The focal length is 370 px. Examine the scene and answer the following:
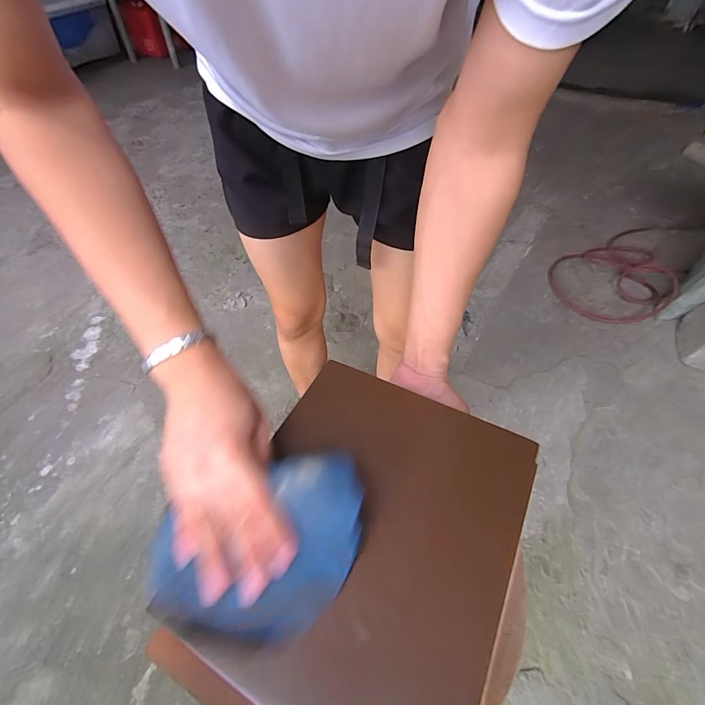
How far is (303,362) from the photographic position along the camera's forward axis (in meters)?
0.797

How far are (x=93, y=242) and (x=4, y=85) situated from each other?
0.106 m

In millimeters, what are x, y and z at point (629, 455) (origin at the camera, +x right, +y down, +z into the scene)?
(751, 280, 1008)

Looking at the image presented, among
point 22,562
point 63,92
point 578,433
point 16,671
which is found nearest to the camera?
point 63,92

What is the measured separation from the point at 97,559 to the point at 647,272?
1.908 metres

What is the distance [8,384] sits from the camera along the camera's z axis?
3.789 feet

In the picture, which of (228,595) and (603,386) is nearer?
(228,595)

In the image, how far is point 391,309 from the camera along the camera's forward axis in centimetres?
62.1

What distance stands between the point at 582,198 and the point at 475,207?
184.4 centimetres

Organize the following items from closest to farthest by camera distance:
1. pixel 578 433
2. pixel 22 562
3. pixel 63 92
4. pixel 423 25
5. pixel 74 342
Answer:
pixel 423 25 < pixel 63 92 < pixel 22 562 < pixel 578 433 < pixel 74 342

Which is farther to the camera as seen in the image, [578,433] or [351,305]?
[351,305]

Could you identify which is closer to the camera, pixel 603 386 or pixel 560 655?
pixel 560 655

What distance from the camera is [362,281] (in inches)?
56.58

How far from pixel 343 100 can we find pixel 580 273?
4.663 ft

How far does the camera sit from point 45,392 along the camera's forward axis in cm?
114.2

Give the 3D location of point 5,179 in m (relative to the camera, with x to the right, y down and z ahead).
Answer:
(-1.830, -0.911, 1.958)

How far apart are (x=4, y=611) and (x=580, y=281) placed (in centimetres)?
192.0

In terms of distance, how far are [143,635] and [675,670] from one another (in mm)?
1078

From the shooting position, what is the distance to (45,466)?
98.9 centimetres

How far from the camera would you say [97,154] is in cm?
29.2

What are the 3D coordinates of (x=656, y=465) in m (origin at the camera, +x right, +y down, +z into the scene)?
(0.806, 0.300, 0.987)

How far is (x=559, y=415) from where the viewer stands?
3.538 ft

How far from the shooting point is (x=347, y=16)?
0.235m
